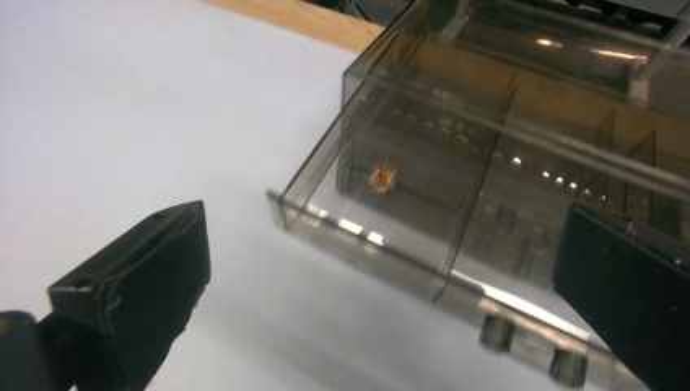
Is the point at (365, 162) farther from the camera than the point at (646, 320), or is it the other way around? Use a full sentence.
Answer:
From the camera's viewpoint, the farther of the point at (365, 162) and the point at (646, 320) is the point at (365, 162).
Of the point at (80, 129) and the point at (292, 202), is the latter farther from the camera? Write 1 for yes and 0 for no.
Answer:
0
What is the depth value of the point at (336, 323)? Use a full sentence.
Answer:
From the viewpoint of this photo, the point at (336, 323) is 21.0 centimetres away.
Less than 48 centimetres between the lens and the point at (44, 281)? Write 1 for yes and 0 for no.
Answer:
1
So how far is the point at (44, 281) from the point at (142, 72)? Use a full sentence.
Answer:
Measured point to point, the point at (44, 281) and the point at (142, 72) are 20.7 centimetres apart.
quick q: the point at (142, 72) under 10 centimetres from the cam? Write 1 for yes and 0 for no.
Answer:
0
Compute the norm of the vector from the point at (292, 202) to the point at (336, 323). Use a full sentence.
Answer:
The distance from the point at (292, 202) to the point at (336, 323) is 9.9 centimetres.
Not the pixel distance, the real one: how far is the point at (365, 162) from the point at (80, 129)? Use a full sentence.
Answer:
Measured in 3D, the distance from the point at (365, 162) to the point at (80, 129) is 24.1 centimetres.
